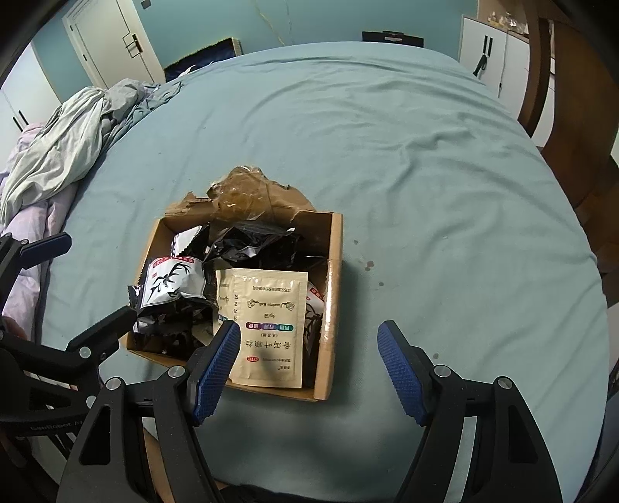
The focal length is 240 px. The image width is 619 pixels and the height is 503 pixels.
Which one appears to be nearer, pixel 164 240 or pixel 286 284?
pixel 286 284

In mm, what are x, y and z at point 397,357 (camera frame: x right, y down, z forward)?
(37, 40, 90)

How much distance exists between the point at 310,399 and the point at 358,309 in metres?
0.104

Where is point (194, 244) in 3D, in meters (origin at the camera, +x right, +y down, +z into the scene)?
(-0.096, -0.015, 0.184)

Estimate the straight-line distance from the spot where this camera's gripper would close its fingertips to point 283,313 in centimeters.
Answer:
2.2

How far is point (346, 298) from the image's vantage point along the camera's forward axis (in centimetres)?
21.7

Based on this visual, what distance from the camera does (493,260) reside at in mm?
201

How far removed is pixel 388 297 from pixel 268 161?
0.782ft

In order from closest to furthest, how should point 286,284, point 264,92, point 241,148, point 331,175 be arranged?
point 286,284 → point 331,175 → point 241,148 → point 264,92

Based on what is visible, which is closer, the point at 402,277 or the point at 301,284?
the point at 301,284

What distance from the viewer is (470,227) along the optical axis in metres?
0.222

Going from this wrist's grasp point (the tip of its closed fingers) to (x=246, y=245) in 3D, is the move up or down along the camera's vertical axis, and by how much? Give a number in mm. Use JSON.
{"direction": "up", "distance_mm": 48}

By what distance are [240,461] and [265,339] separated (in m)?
0.144

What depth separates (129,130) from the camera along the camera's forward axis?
513 millimetres

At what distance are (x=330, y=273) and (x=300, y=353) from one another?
0.178 ft

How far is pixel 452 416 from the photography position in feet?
0.167

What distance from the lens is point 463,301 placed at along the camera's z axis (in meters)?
0.192

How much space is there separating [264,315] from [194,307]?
63 mm

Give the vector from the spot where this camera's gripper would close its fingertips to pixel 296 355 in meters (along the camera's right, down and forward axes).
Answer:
(-0.009, 0.021, 0.012)

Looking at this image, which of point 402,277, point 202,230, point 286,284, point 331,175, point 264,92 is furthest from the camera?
point 264,92

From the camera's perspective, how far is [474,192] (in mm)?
241

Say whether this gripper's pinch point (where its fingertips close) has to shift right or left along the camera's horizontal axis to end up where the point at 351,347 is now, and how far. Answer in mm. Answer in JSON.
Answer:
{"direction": "right", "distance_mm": 36}

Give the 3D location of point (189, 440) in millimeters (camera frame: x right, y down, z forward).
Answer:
(-32, 48, 45)

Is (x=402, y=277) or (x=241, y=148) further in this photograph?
(x=241, y=148)

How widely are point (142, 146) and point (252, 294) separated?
0.557 meters

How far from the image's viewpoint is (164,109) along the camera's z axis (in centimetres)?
52.5

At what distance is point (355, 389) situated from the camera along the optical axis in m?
0.180
